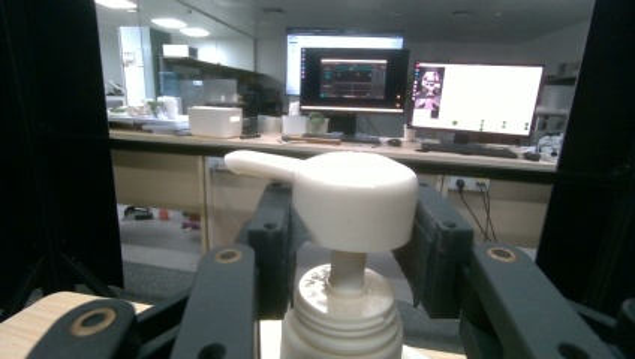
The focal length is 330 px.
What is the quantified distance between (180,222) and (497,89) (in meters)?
2.20

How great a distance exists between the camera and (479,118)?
166.0cm

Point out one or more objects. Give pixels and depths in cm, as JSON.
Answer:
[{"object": "bottle", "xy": [345, 298], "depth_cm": 9.0}]

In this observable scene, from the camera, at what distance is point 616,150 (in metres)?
0.98

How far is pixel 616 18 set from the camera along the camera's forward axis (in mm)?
908

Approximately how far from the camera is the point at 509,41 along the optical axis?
365.5 cm

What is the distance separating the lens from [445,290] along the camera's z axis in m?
0.08

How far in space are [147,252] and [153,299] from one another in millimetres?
500

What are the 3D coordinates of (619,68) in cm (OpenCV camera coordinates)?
(86.9, -32.1, 93.2)

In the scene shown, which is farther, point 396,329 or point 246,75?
point 246,75

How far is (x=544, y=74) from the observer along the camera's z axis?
61.68 inches

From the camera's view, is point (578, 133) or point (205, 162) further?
point (205, 162)

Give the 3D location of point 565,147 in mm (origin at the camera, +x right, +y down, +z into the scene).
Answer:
(781, -101, 1016)

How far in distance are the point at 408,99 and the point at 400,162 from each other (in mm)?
827

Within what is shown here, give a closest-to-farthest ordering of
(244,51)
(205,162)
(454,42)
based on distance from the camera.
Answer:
(205,162) < (454,42) < (244,51)

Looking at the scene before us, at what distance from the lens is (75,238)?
130.7cm

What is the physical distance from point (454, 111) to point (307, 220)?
1788 mm

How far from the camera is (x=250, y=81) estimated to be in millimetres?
4557
